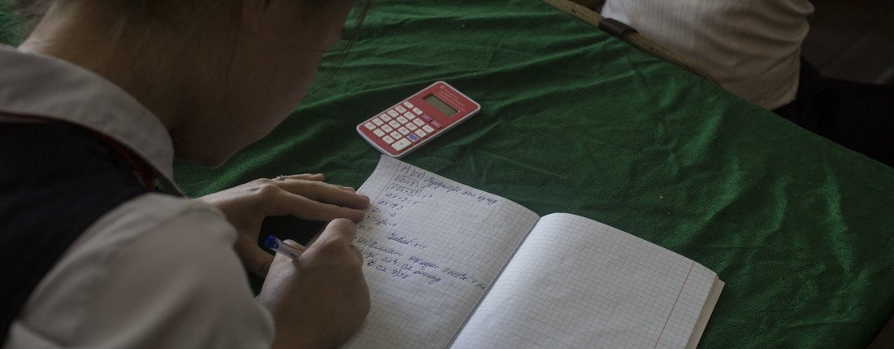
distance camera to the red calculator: 1116 mm
